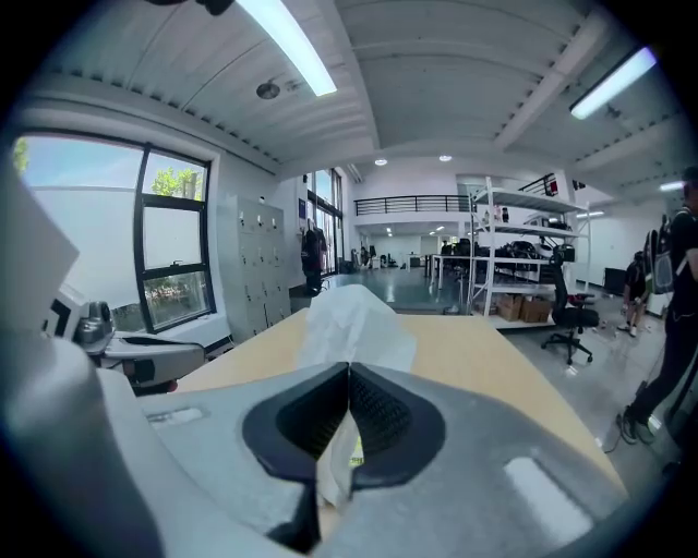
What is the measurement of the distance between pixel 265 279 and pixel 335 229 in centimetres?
330.1

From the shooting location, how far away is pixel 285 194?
2.94 m

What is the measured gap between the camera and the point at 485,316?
5.360 ft

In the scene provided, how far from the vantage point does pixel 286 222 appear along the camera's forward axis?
3060 millimetres

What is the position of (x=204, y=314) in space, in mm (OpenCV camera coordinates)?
(-2007, 435, 1807)

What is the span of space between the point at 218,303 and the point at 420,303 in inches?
116.96

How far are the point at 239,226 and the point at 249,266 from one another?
0.48 meters

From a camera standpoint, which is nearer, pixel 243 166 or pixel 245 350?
pixel 245 350

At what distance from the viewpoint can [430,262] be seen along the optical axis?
458.5cm

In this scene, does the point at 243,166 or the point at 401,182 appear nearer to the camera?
the point at 243,166

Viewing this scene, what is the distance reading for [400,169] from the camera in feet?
13.06

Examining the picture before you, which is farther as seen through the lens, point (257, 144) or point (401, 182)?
point (401, 182)

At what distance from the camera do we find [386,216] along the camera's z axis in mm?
4411

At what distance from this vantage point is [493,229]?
146.9 cm

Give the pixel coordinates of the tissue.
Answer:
(351, 322)

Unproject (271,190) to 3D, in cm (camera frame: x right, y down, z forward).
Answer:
(-141.7, -164.5, 253.9)

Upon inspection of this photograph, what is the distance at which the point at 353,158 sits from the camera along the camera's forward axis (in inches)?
86.36

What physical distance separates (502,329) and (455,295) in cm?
119.7
